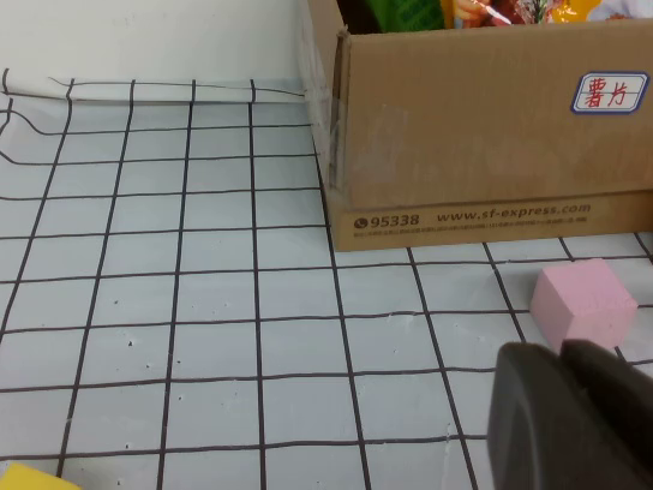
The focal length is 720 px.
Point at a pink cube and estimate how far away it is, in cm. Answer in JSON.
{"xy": [583, 305], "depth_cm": 38.0}
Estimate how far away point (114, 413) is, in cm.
37.9
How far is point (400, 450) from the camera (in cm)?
35.8
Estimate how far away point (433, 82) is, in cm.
38.0
